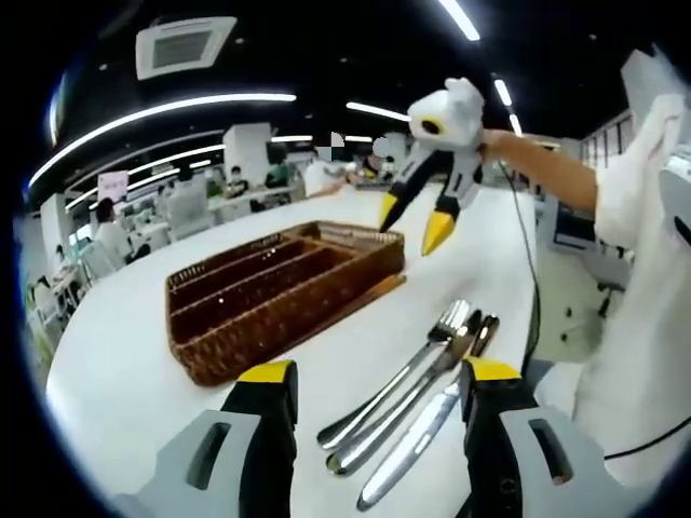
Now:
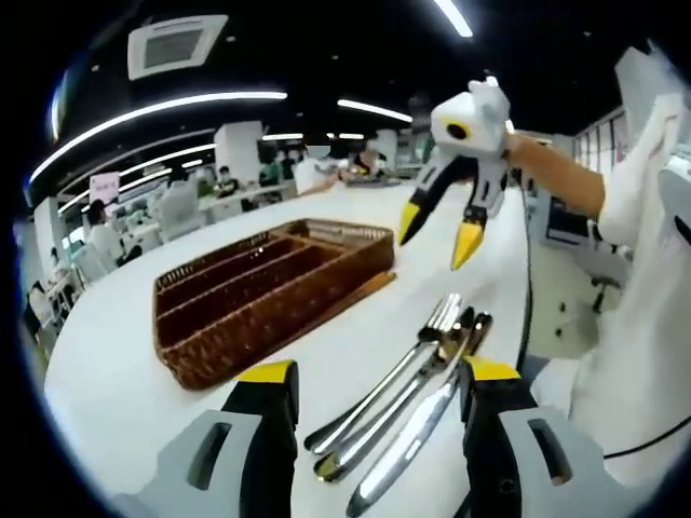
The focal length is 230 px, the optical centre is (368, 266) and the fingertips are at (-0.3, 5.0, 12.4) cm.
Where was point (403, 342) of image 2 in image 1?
[413, 342]
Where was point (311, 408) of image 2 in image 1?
[321, 404]
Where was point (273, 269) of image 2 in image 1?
[287, 270]
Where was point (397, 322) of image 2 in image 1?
[407, 323]
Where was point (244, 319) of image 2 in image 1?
[259, 318]
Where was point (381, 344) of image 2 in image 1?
[392, 344]
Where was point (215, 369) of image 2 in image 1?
[228, 366]
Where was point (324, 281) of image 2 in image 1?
[336, 282]
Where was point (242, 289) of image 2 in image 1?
[255, 289]
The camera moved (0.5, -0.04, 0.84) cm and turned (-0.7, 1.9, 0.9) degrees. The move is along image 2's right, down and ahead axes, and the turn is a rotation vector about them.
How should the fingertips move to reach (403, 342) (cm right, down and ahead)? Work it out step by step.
Match in image 1: (413, 342)
Lens distortion: small
Corrected for the turn = (413, 342) rotated by (0.7, -1.9, -0.9) degrees = (406, 338)
Parallax in y = 338 − 342 = -4 px, too small to triangulate
Depth ≈ 20.8 cm
Right of the camera ≈ 3.3 cm
Down from the camera ≈ 7.3 cm
Offset = (right, down, depth) − fingertips = (3.3, 7.3, 20.8) − (-0.3, 5.0, 12.4) = (3.6, 2.3, 8.4) cm
Is that point where the fingertips would close? no
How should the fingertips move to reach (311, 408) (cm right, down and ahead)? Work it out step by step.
Match in image 1: (321, 404)
Lens distortion: too large to triangulate
Depth ≈ 14.6 cm
Right of the camera ≈ -4.4 cm
Down from the camera ≈ 10.8 cm
Offset = (right, down, depth) − fingertips = (-4.4, 10.8, 14.6) − (-0.3, 5.0, 12.4) = (-4.1, 5.8, 2.2) cm
Is that point where the fingertips would close? no
